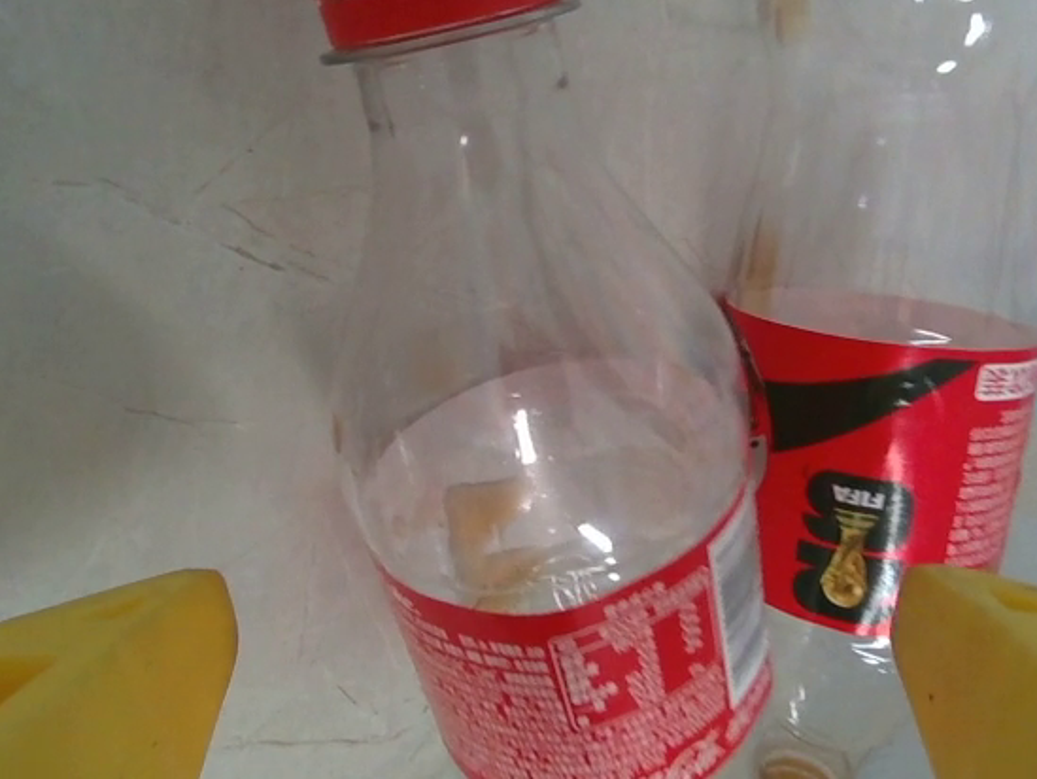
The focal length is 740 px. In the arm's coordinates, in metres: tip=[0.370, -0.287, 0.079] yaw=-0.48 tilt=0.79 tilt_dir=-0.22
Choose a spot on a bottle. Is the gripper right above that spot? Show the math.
Bottle: at (586, 560)
Where the gripper would land: (562, 608)
Gap right in the picture ≈ 0.004 m
Gap up in the picture ≈ 0.005 m
Picture right, in the arm's axes = (cos(yaw), sin(yaw)) = (cos(-0.48), sin(-0.48)) = (0.887, -0.462)
Picture up, in the arm's axes = (-sin(yaw), cos(yaw)) = (0.462, 0.887)
Move = gap right × picture right + gap up × picture up = 0.004 × (0.887, -0.462) + 0.005 × (0.462, 0.887) = (0.006, 0.003) m
New position = tip + move = (0.370, -0.287) + (0.006, 0.003) = (0.376, -0.284) m
Distance to move = √(0.006² + 0.003²) = 0.007 m
Lined up (within 0.02 m)? 0.007 < 0.02, so yes
